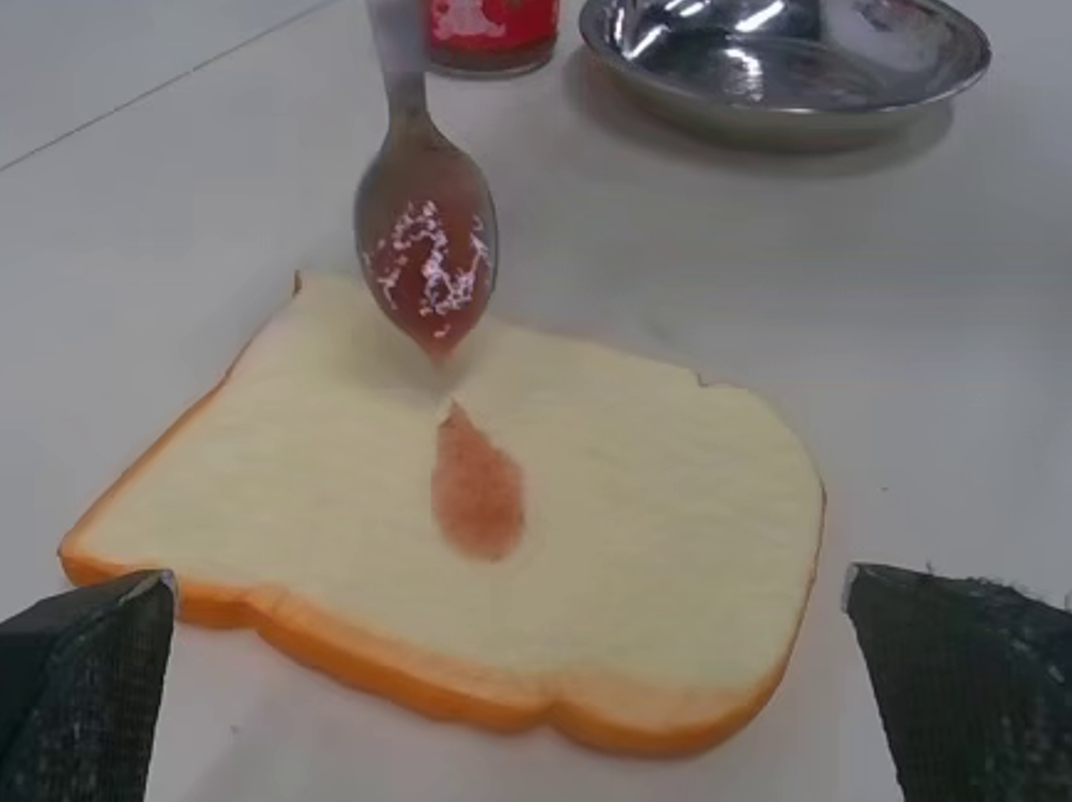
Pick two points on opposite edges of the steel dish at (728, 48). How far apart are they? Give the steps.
Real size ≈ 13.4 cm
Edges: (580, 32), (979, 76)
Size in the image = sqrt((979 - 580)^2 + (76 - 32)^2) = 401 px
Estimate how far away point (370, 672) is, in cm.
17.3
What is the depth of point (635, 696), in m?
0.165
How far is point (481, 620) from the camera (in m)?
0.177
